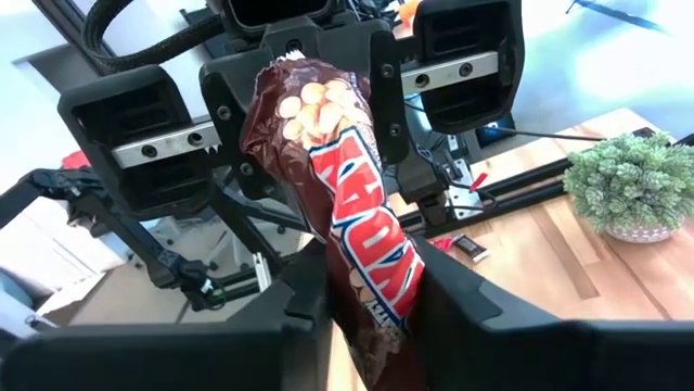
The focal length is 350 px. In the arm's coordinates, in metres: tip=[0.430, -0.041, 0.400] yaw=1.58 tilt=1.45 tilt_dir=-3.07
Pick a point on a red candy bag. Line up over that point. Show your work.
Red candy bag: at (309, 139)
Where the gripper would land: (378, 253)
Error right in the image: about 0.001 m
Error up in the image: about -0.004 m
Image right, in the arm's axes = (cos(yaw), sin(yaw)) = (cos(1.58), sin(1.58)) = (-0.009, 1.000)
Image up, in the arm's axes = (-sin(yaw), cos(yaw)) = (-1.000, -0.009)
Move = error right * image right + error up * image up = 0.001 * (-0.009, 1.000) + (-0.004) * (-1.000, -0.009) = (0.004, 0.001) m
Target = tip + move = (0.430, -0.041) + (0.004, 0.001) = (0.434, -0.040) m
Length of the move = sqrt(0.004^2 + 0.001^2) = 0.004 m
Lined up before moving (within 0.02 m)? 0.004 < 0.02, so yes
